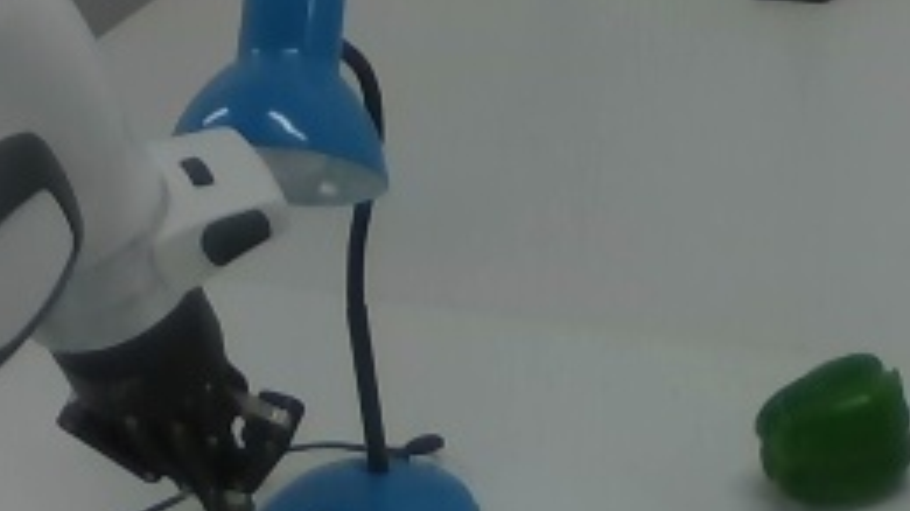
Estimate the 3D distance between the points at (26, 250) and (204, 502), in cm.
26.9
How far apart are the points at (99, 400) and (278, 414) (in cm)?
8.6
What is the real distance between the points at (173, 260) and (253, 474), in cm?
14.8
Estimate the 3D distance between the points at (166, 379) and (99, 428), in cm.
9.3
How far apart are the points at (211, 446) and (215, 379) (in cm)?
5.1
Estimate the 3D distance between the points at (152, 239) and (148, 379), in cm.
7.5
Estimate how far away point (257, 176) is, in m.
0.94
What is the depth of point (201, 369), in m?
0.97
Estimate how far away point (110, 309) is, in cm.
91.2
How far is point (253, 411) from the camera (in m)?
1.00
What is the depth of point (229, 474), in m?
1.05
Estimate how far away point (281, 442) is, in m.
1.00
